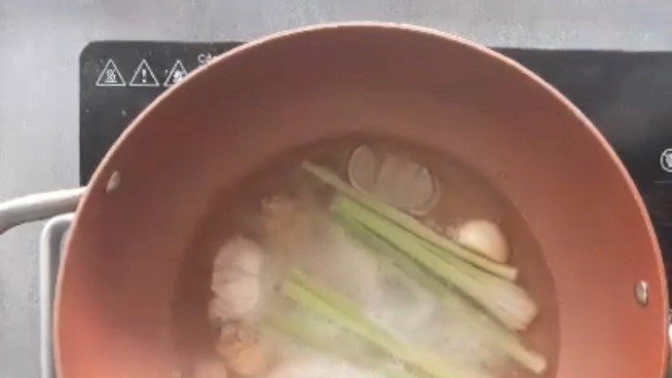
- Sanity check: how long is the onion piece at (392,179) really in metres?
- 0.046 meters
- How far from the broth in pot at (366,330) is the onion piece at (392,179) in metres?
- 0.072 meters
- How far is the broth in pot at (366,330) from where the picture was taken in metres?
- 0.768 meters
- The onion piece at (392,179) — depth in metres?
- 0.764 meters
